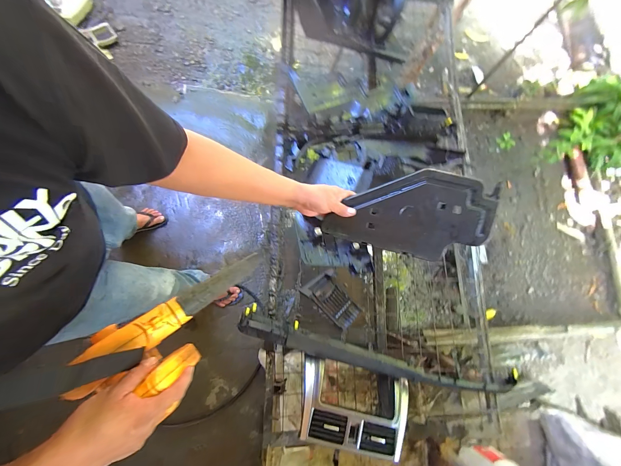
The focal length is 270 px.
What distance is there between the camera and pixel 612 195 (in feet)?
5.552

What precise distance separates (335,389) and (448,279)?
3.240 feet

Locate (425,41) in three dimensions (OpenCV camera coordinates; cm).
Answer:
(57.1, -95.3, 132.4)

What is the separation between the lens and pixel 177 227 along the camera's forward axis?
4.655 ft

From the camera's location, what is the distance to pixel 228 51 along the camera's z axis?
1.900 metres

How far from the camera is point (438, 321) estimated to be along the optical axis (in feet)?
4.973

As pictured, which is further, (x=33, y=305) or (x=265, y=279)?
(x=265, y=279)

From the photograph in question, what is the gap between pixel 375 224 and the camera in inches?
23.00

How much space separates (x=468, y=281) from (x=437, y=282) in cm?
16.7

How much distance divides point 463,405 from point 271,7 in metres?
2.827

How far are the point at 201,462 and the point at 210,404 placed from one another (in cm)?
23.6

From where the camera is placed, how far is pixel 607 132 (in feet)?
5.274

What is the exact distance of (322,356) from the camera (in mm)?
729

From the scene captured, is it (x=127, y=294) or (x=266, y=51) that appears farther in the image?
(x=266, y=51)

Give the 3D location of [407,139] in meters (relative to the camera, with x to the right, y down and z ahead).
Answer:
(0.312, -0.304, 0.859)

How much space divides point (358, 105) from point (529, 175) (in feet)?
5.095

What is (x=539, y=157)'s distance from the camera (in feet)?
5.701

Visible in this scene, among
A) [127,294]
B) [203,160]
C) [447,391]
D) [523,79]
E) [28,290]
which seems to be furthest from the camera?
[523,79]

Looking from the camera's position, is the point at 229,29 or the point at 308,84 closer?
the point at 308,84

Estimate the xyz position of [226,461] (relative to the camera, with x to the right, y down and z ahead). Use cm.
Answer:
(-37.9, 102.3, 119.1)

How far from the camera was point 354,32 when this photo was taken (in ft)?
2.600

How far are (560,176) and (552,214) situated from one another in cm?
25.9

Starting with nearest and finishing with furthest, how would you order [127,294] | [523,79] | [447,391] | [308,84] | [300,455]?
[127,294] → [308,84] → [300,455] → [447,391] → [523,79]
